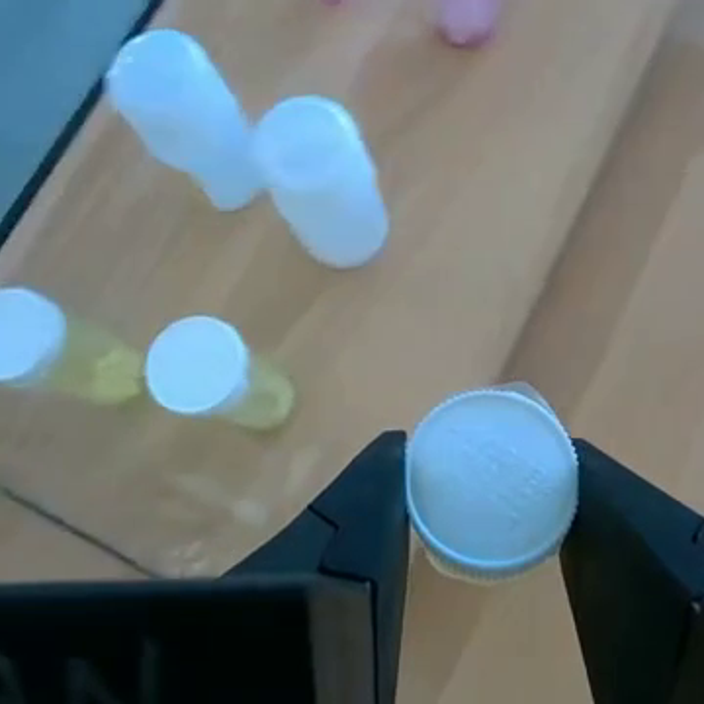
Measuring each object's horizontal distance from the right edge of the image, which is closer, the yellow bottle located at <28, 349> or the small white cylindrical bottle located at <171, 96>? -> the small white cylindrical bottle
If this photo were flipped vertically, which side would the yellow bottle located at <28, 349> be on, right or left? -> left
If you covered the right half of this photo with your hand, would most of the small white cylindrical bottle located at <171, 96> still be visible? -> yes
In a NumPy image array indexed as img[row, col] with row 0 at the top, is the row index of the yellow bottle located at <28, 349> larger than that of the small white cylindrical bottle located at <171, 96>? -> yes
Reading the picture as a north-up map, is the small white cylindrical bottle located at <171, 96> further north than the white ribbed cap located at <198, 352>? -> yes
